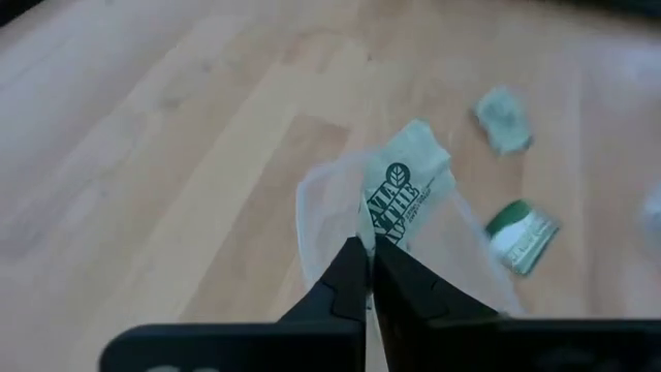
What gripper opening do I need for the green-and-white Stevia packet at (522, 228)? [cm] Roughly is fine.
4 centimetres.
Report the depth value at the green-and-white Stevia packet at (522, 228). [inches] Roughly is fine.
9 inches.
